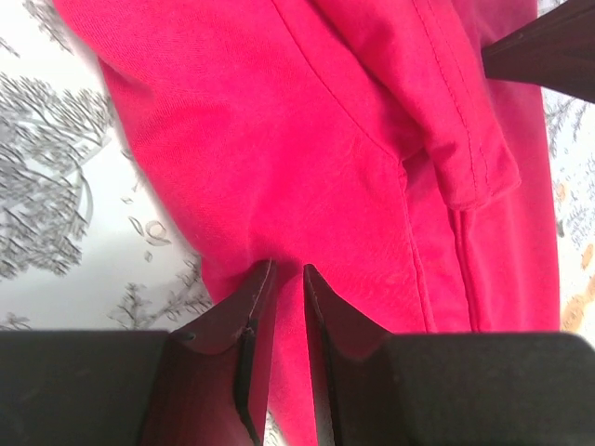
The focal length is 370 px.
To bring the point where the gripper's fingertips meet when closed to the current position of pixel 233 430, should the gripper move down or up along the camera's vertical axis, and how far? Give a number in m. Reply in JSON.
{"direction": "down", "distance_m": 0.019}

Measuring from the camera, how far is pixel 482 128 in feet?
0.49

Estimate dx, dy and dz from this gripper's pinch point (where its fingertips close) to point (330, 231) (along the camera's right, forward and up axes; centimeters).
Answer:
(1.9, 1.0, 1.6)

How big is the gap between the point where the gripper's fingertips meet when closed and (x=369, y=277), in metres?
0.05

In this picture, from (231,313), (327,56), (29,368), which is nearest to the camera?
(29,368)

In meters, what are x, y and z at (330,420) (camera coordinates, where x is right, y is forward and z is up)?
(0.007, 0.066, -0.035)

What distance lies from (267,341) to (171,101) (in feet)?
0.27

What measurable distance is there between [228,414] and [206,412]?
12mm

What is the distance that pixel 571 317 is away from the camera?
0.995ft

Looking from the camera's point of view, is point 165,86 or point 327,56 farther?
point 327,56

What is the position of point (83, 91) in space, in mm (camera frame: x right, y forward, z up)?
(-64, 111, 41)

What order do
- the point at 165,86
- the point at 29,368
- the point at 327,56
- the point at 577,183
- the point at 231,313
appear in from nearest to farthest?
the point at 29,368
the point at 231,313
the point at 165,86
the point at 327,56
the point at 577,183

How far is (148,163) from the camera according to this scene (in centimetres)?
12.0

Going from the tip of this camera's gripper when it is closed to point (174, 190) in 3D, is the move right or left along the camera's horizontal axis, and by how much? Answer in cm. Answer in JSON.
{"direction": "left", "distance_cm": 3.8}

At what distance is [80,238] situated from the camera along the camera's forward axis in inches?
4.63

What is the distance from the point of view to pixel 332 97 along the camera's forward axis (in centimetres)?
14.6

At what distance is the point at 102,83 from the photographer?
113 mm

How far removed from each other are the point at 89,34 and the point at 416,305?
0.596ft

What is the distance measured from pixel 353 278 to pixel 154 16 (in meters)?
0.13

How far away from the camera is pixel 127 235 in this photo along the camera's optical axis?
124 mm

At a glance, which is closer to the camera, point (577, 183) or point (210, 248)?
point (210, 248)

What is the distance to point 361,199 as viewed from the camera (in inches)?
6.37

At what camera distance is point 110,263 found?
0.12m

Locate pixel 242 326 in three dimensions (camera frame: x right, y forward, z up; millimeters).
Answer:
(-11, 82, -23)

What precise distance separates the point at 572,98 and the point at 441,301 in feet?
0.56

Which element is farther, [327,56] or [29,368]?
[327,56]

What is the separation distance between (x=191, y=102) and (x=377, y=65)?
2.84 inches
